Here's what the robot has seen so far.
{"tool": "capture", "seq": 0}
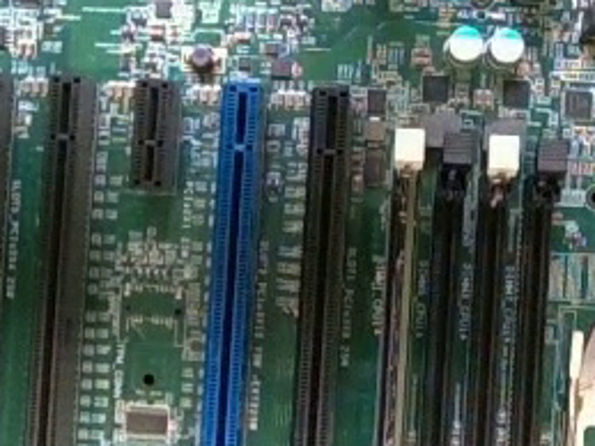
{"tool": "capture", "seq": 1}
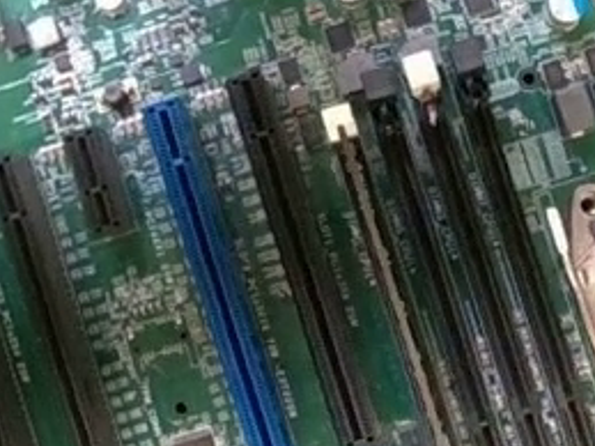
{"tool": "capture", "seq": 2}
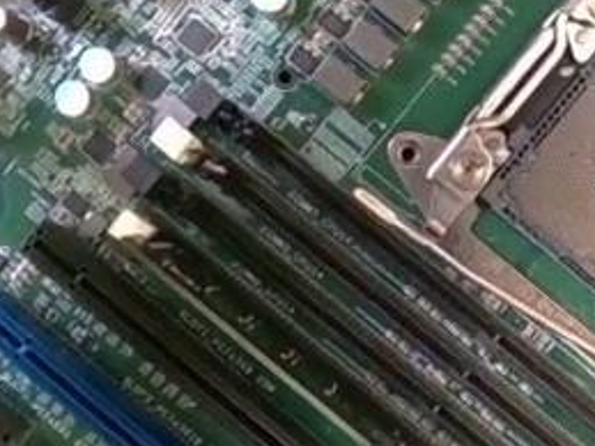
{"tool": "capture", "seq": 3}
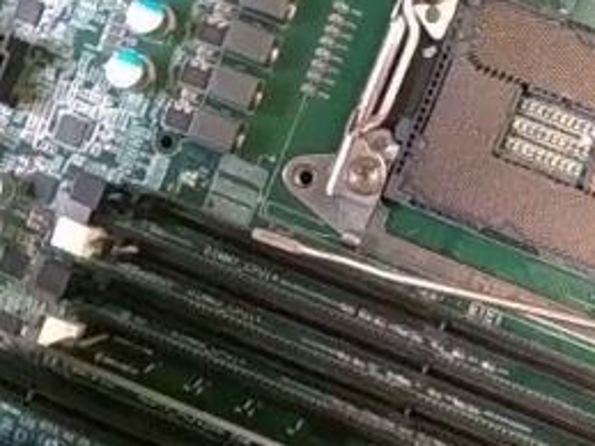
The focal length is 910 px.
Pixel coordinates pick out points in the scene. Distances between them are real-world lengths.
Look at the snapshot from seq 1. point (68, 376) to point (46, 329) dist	1.2 cm
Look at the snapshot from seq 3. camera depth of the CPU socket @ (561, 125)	19.5 cm
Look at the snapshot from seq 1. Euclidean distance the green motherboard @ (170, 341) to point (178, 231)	2.7 cm
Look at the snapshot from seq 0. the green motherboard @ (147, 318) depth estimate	21.6 cm
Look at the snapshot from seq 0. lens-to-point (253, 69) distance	21.7 cm
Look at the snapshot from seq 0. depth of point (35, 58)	22.1 cm
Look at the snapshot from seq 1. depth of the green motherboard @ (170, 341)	21.9 cm
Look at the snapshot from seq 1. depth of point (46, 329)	21.1 cm
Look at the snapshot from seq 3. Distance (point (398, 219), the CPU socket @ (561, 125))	4.1 cm
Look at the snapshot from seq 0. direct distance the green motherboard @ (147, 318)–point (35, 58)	6.8 cm
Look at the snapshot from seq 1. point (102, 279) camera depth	22.1 cm
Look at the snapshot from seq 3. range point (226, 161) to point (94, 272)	3.8 cm
